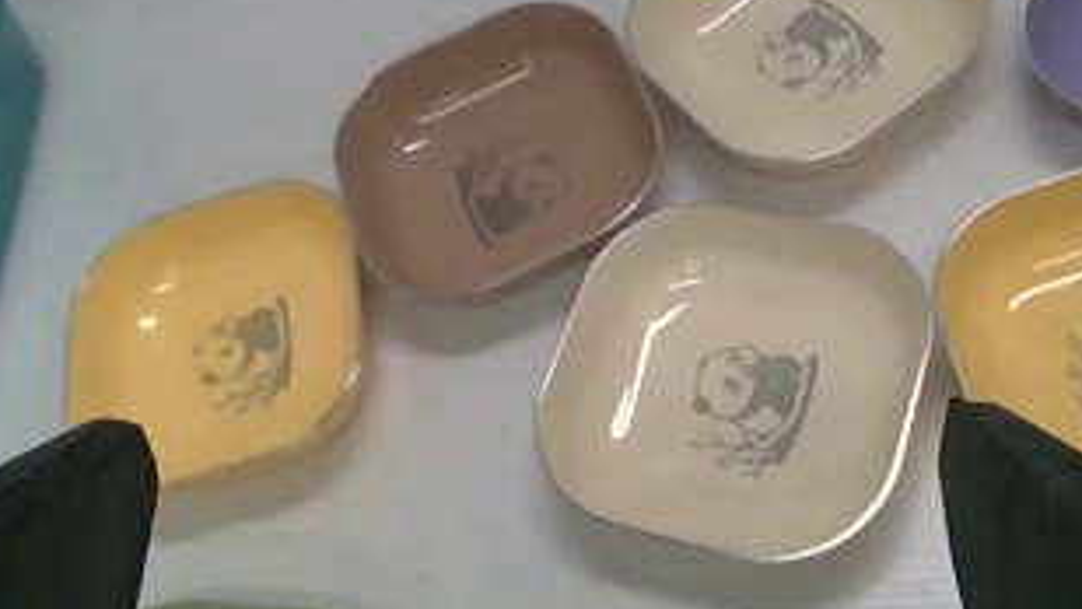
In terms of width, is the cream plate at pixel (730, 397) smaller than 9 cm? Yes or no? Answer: No.
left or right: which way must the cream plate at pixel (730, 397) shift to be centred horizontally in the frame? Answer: left
